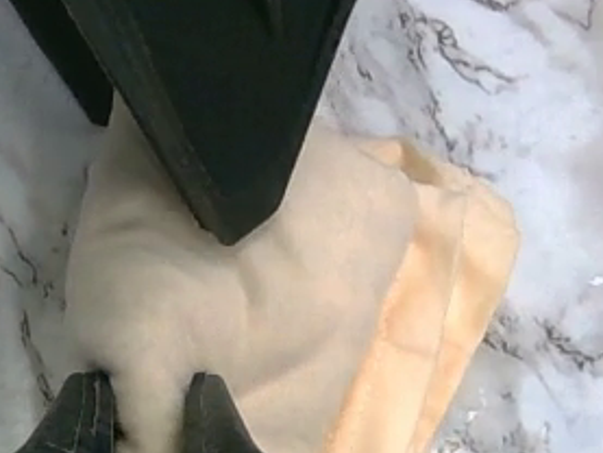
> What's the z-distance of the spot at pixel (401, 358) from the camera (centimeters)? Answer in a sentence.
Seen from the camera, the spot at pixel (401, 358) lies at a depth of 17.4 cm.
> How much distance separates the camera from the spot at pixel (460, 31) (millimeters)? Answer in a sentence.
Measured from the camera, the spot at pixel (460, 31) is 246 mm away.
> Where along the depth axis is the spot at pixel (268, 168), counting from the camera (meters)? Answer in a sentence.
The estimated depth of the spot at pixel (268, 168) from the camera is 0.142 m.
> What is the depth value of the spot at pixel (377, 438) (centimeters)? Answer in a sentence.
From where the picture was taken, the spot at pixel (377, 438) is about 16.6 cm away.
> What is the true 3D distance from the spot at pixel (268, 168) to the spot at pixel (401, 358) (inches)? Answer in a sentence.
Taking depth into account, the spot at pixel (268, 168) and the spot at pixel (401, 358) are 2.1 in apart.
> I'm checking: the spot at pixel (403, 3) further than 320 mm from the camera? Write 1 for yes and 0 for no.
0
